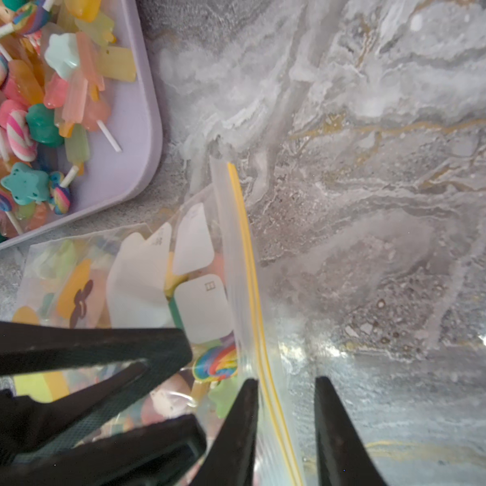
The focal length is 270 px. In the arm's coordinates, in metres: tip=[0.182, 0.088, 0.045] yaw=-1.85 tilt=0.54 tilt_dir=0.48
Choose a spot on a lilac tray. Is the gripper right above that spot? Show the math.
Lilac tray: at (119, 174)
Spot straight below the gripper: (315, 345)
Error right in the picture ≈ -0.122 m
Error up in the picture ≈ 0.081 m
Picture right, in the arm's axes = (cos(yaw), sin(yaw)) = (cos(-1.85), sin(-1.85)) = (-0.276, -0.961)
Picture up, in the arm's axes = (-sin(yaw), cos(yaw)) = (0.961, -0.276)
Move = error right × picture right + error up × picture up = -0.122 × (-0.276, -0.961) + 0.081 × (0.961, -0.276) = (0.112, 0.095) m
New position = tip + move = (0.182, 0.088) + (0.112, 0.095) = (0.294, 0.183) m
Distance to move = √(0.112² + 0.095²) = 0.147 m
Lined up (within 0.02 m)? 0.147 ≥ 0.02, so no
